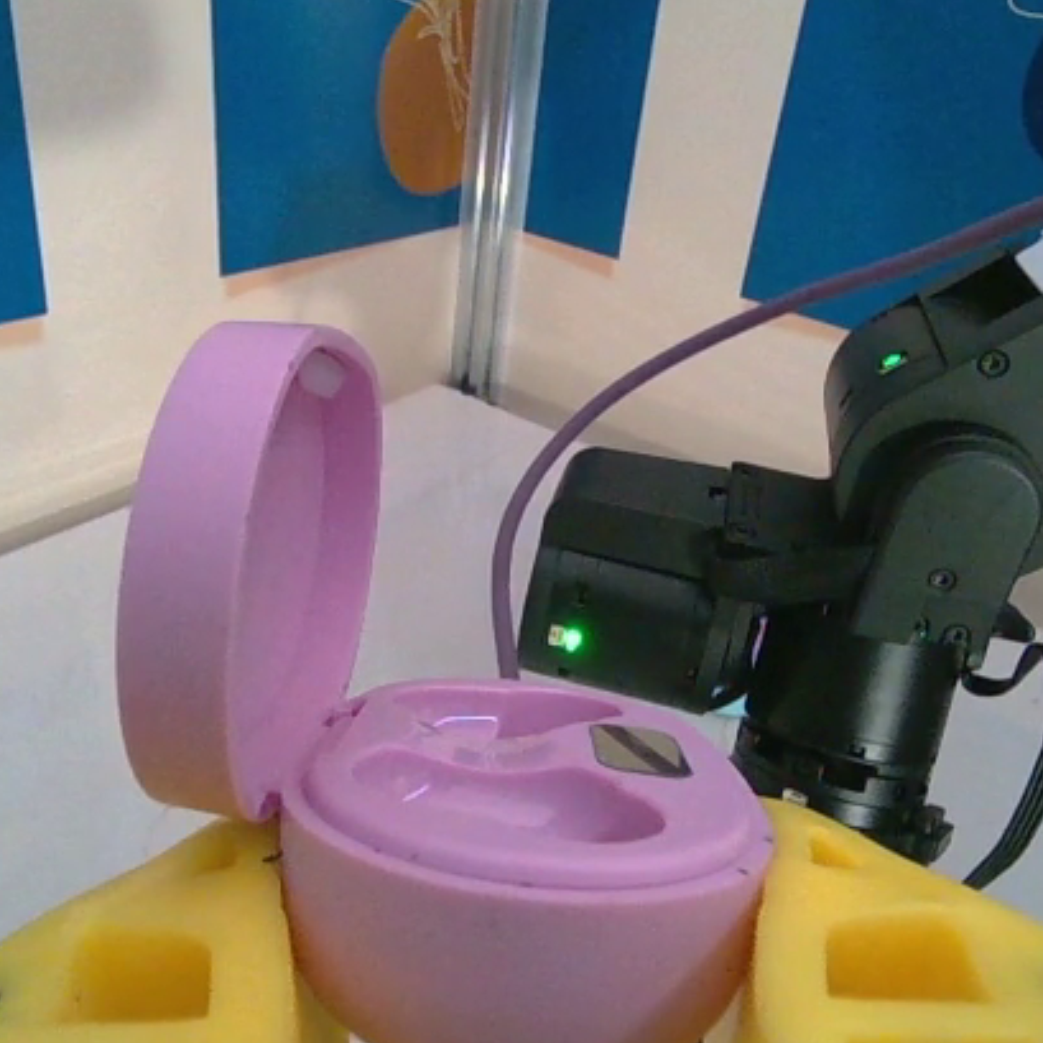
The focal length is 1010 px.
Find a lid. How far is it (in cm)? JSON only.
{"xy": [225, 529], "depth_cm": 6.3}
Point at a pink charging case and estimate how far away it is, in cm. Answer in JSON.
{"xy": [521, 865], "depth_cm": 6.4}
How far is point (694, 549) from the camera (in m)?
0.28
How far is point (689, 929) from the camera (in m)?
0.07
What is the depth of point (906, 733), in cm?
27.3
